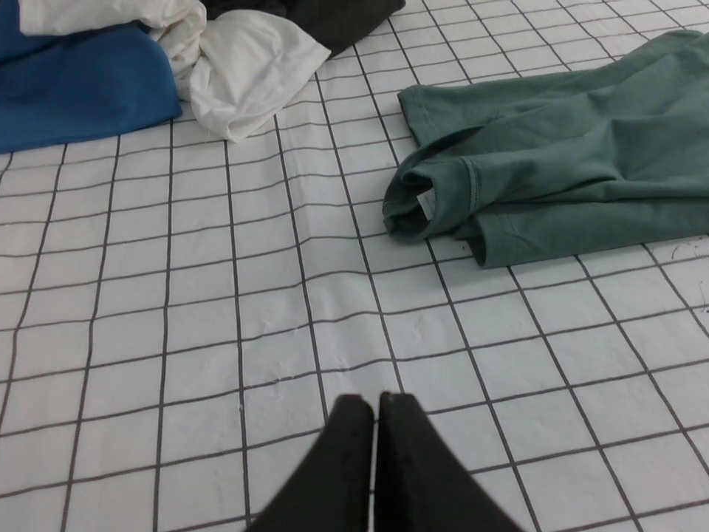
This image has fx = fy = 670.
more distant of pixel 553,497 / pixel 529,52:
Pixel 529,52
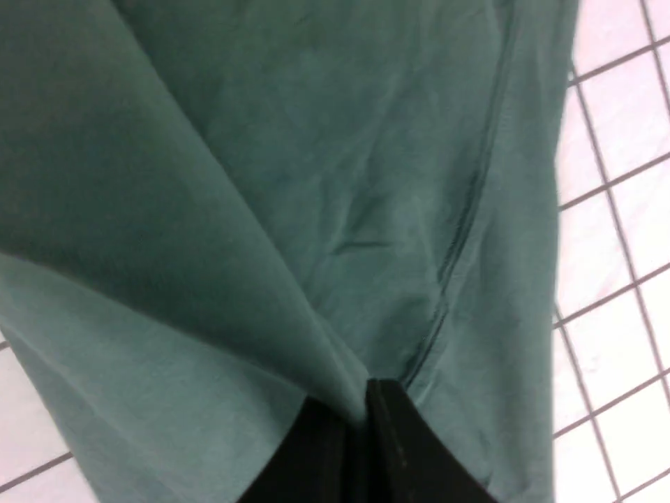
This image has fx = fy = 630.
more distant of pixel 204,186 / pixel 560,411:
Pixel 560,411
